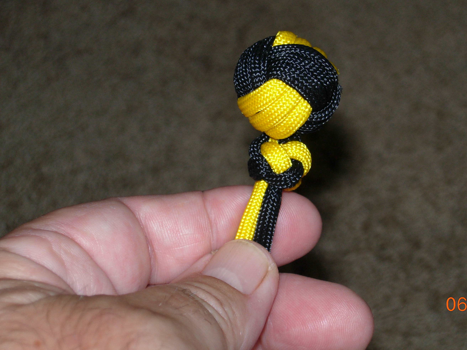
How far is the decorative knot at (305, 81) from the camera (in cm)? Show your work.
Edges: (247, 48), (331, 117)
Real size ≈ 2.6 cm
Apparent size = sqrt((331 - 247)^2 + (117 - 48)^2) = 109 px
Focal length ≈ 1490 px
Distance = focal length * real size / apparent size = 1490 * 2.6 / 109 = 35.5 cm
